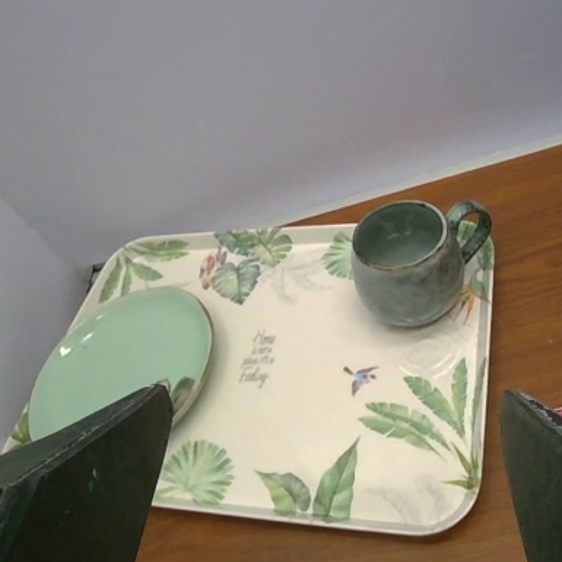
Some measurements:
the grey mug seen at <415, 238> side-to-side offset from the fingertips: 2.1 inches right
the floral tray seen at <340, 421> distance (gripper tips): 13.2 inches
the grey mug seen at <415, 238> along-axis offset from the gripper tips: 11.6 inches
